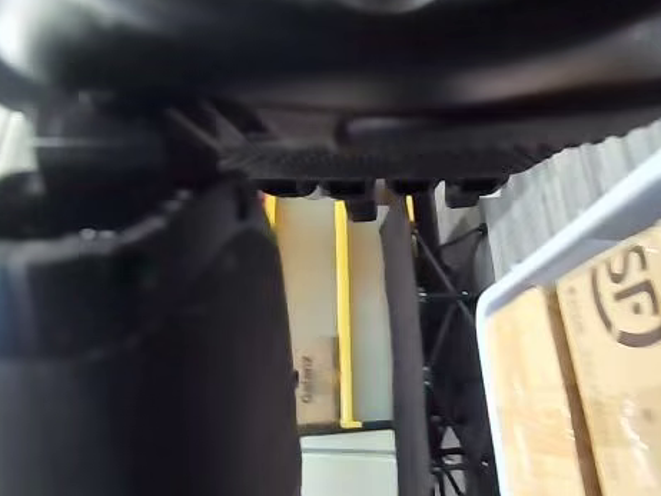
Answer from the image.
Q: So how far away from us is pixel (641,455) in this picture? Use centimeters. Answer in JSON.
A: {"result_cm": 25.4}
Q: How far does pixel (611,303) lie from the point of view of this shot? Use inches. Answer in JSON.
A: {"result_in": 11.1}
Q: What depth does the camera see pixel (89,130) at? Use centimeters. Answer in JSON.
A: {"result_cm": 5.3}
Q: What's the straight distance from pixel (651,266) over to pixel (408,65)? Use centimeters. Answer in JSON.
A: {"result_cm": 27.6}
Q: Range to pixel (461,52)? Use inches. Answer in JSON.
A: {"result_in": 1.9}
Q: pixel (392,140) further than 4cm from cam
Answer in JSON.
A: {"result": true}
